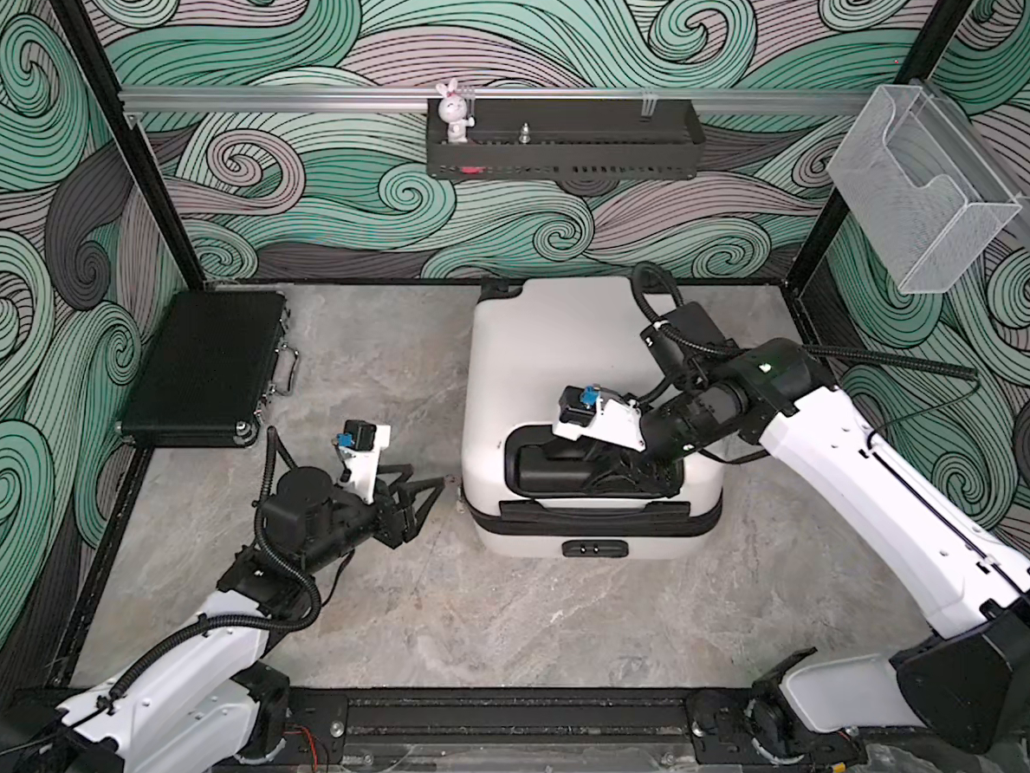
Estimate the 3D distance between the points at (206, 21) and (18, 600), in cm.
80.7
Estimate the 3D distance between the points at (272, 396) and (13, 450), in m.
0.359
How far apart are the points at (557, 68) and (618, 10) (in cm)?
11.4
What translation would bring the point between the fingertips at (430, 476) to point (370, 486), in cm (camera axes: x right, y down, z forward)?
-6.3, -0.8, -8.8
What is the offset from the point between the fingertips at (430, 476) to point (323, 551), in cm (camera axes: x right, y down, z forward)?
-10.8, 5.3, -12.5
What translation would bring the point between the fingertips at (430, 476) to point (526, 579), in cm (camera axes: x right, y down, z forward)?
12.9, 15.7, 6.1
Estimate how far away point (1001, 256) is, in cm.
80.1
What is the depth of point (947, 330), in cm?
89.2
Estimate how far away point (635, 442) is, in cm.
63.3
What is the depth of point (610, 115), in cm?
97.2
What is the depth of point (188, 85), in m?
0.970
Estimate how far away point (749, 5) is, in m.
0.882
